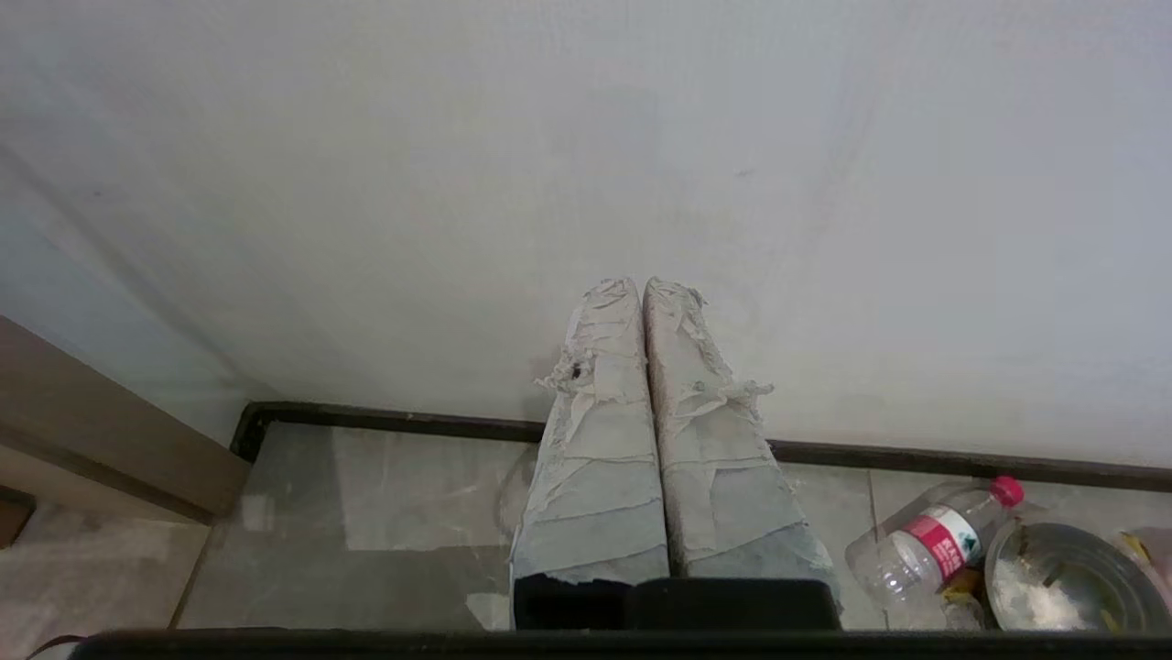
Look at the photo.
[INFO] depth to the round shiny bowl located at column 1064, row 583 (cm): 59.0
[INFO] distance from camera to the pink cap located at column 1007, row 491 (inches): 27.1
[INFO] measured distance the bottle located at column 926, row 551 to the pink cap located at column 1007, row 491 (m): 0.141
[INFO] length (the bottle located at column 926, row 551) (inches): 8.8
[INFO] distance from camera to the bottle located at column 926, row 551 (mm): 642
